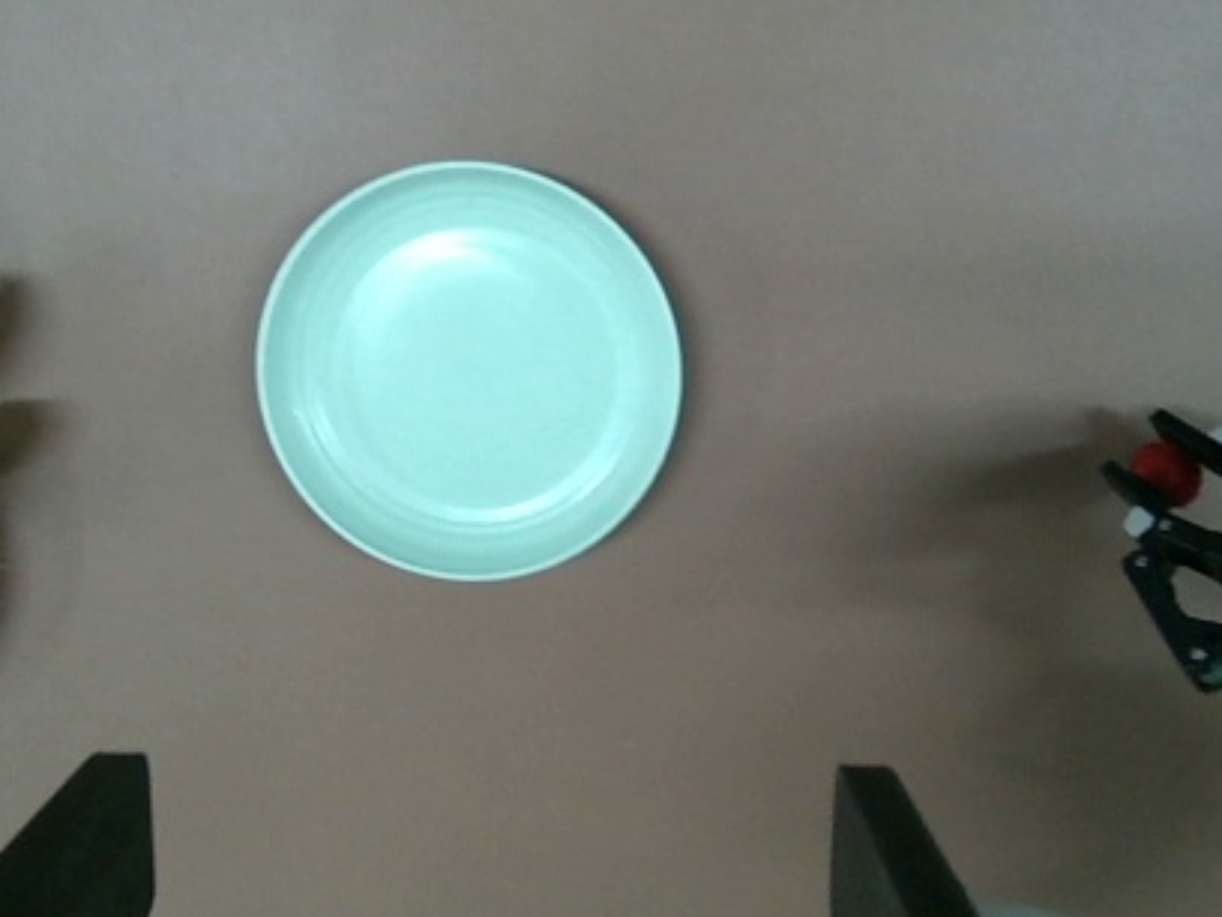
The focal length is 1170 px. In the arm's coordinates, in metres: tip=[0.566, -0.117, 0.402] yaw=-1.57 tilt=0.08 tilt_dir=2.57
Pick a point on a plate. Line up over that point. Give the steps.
Plate: at (468, 334)
Where the gripper would land: (579, 393)
Error right in the picture: about -0.053 m
Error up in the picture: about 0.029 m
Picture right, in the arm's axes = (cos(yaw), sin(yaw)) = (cos(-1.57), sin(-1.57)) = (0.001, -1.000)
Picture up, in the arm's axes = (-sin(yaw), cos(yaw)) = (1.000, 0.001)
Move = error right * picture right + error up * picture up = -0.053 * (0.001, -1.000) + 0.029 * (1.000, 0.001) = (0.029, 0.053) m
Target = tip + move = (0.566, -0.117) + (0.029, 0.053) = (0.595, -0.064) m
Distance to move = sqrt(0.029^2 + 0.053^2) = 0.060 m
Lined up before the move (within 0.02 m)? 0.060 >= 0.02, so no
